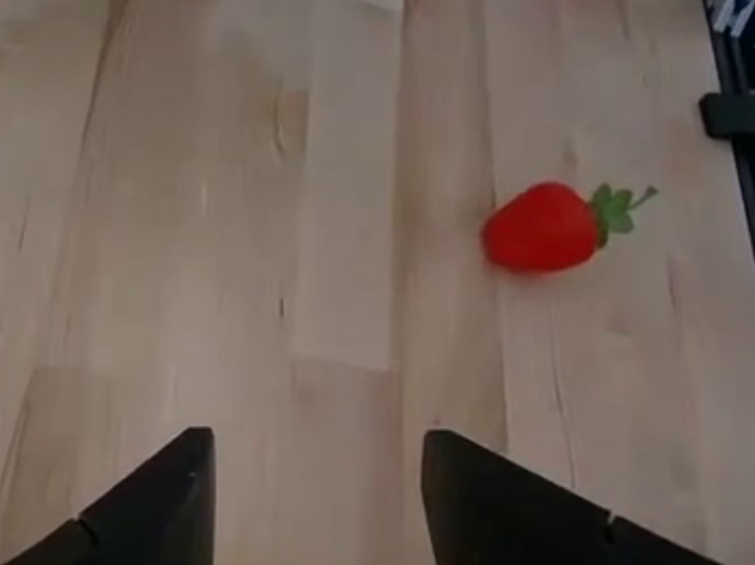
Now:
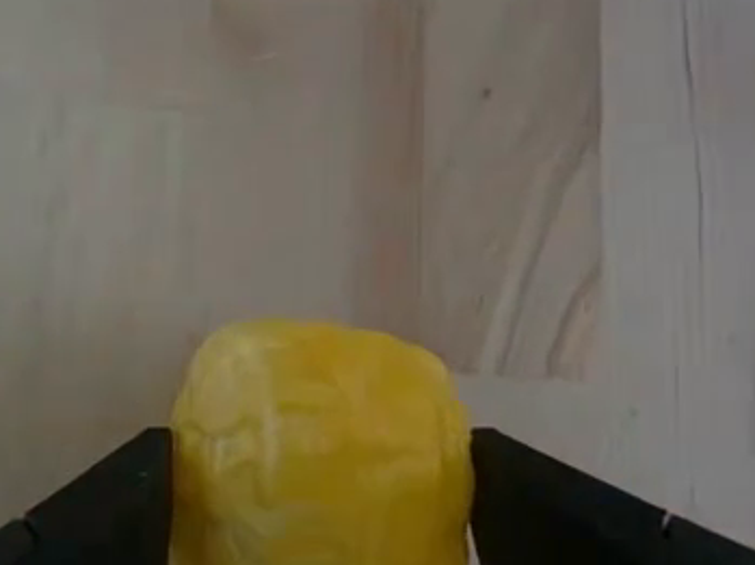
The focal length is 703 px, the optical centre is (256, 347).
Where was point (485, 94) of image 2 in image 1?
[437, 421]
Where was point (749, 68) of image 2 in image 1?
[595, 402]
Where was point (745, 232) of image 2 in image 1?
hidden
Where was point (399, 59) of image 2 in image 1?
[389, 404]
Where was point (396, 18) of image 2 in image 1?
[388, 383]
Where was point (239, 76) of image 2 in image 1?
[307, 416]
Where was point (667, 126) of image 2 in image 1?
[546, 437]
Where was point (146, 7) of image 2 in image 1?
[262, 383]
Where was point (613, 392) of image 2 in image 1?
out of view
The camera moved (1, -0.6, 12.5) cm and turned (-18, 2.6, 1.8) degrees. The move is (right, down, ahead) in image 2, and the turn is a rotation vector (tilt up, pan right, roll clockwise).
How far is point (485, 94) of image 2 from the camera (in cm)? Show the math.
Match in image 1: (437, 421)
Lens distortion: small
With the camera's turn undone = (437, 421) rotated by (18, -2.6, -1.8) degrees = (405, 193)
Disparity in y = 193 − 94 = 99 px
Pixels from centre = 193 − 347 = -154 px
Depth = (focal length × move down − pixels from centre × move ahead) ÷ disparity = (703 × (-0.6) − (-154) × 12.5) ÷ 99 = (-421.8 − (-1925)) ÷ 99 = 1503.2 ÷ 99 = 15.2 cm
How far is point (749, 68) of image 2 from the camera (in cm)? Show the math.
Match in image 1: (595, 402)
Lens distortion: too large to triangulate
Depth by eye ≈ 16.7 cm
